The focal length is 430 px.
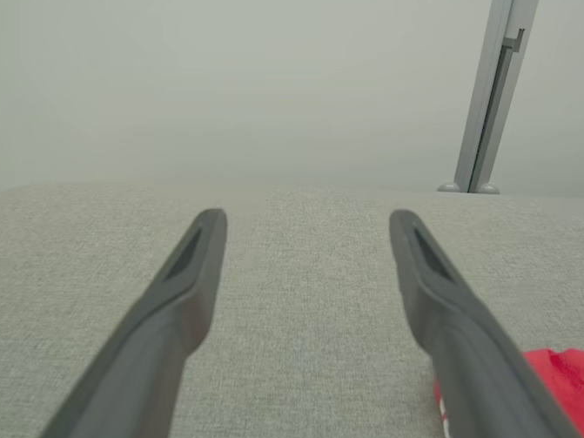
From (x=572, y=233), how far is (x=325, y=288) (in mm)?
242

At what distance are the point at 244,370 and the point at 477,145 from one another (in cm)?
63.6

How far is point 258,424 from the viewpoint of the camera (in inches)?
8.49

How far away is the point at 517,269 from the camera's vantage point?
32.0cm

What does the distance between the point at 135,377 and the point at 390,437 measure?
0.586 ft

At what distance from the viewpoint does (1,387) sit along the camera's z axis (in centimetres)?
23.9

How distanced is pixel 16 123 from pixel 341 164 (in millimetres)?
600

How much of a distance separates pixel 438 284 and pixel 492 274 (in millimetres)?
265

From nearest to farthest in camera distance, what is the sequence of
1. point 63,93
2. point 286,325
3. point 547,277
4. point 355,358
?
point 355,358 < point 286,325 < point 547,277 < point 63,93

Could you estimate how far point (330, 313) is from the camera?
0.28 m

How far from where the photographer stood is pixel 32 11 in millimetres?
684

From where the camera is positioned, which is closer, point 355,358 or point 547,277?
point 355,358

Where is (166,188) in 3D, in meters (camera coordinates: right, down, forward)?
(-0.133, -0.034, 0.467)

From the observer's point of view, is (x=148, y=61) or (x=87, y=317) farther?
(x=148, y=61)

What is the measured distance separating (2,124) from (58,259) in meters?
0.61

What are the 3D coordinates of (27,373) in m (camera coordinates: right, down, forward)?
(-0.145, 0.085, 0.246)

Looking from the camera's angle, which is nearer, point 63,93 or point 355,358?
point 355,358

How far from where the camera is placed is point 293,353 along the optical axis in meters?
0.25

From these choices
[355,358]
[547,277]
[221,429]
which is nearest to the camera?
[221,429]

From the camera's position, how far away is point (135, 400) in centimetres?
6.4

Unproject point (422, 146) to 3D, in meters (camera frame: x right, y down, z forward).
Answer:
(0.231, -0.128, 0.732)

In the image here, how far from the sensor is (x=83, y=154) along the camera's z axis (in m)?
0.81

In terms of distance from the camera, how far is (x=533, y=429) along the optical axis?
5.7 cm
